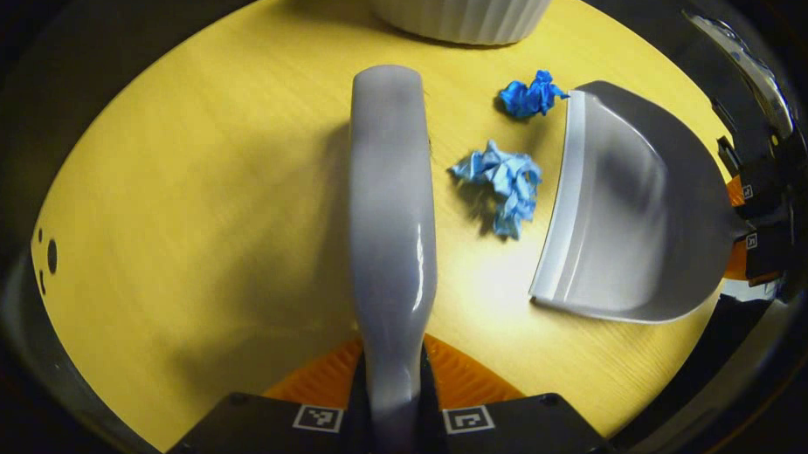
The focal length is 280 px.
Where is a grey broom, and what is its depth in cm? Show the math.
Pixel: (390, 241)
Edges: (353, 294), (435, 292)
Size in pixels = √((435 − 353)² + (294 − 292)²) = 82 px
Physical size ≈ 3.3 cm
Depth = focal length × physical size / size in pixels = 280 × 3.3 / 82 = 11.3 cm
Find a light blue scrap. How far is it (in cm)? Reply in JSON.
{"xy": [502, 185], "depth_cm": 15.8}
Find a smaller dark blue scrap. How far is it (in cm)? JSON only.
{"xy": [531, 95], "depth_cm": 17.3}
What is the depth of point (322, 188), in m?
0.18
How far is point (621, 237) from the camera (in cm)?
16.6
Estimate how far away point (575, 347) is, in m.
0.14
